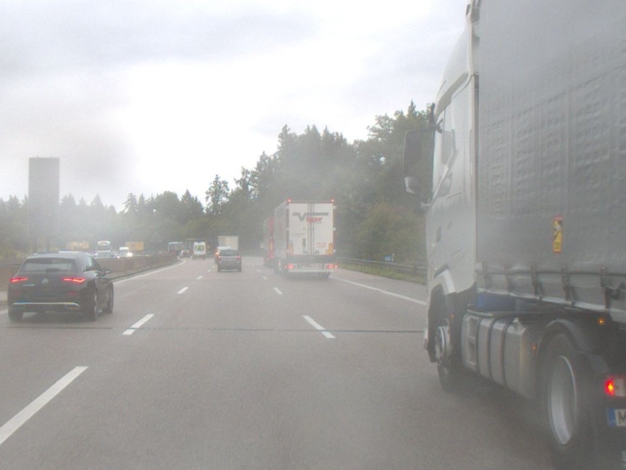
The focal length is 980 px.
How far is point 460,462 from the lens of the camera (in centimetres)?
722

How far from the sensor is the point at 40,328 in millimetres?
18057

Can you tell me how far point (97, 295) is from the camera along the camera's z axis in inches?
726

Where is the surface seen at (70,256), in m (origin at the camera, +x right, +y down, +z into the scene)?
(-4.58, 0.39, 18.28)

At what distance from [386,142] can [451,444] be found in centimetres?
4295

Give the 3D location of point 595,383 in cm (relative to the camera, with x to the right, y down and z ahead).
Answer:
(154, 77, 549)

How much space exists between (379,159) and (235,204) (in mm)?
7738

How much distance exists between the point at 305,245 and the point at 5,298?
3290 cm

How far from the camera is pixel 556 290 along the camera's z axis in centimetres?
694

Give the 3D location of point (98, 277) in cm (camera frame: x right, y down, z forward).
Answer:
(-407, 77, 1837)

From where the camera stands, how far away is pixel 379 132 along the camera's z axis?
5024 centimetres

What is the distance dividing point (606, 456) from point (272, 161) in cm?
4540

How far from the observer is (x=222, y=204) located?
1981 inches

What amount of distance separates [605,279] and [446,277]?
5413 mm

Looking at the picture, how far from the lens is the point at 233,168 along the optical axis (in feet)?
165

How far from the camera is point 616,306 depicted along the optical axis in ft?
18.5

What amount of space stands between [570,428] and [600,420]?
31.4 inches

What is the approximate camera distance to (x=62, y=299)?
18.1 meters
